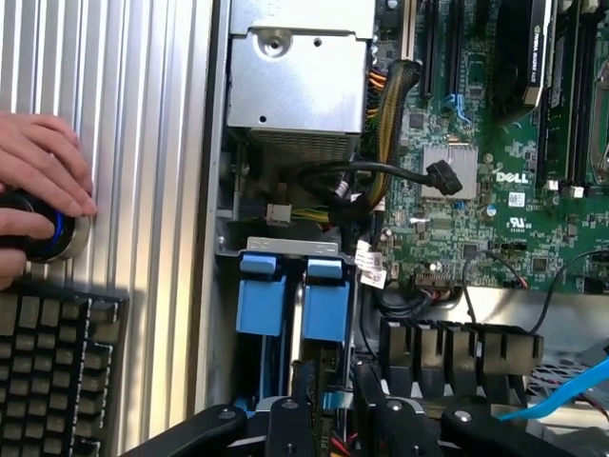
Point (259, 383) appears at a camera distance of 21.3 centimetres.
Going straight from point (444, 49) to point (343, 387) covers 28.2 centimetres.
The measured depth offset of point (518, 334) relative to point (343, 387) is 5.9 centimetres.
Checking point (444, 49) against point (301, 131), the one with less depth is point (301, 131).
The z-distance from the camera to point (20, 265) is 29.7 centimetres.
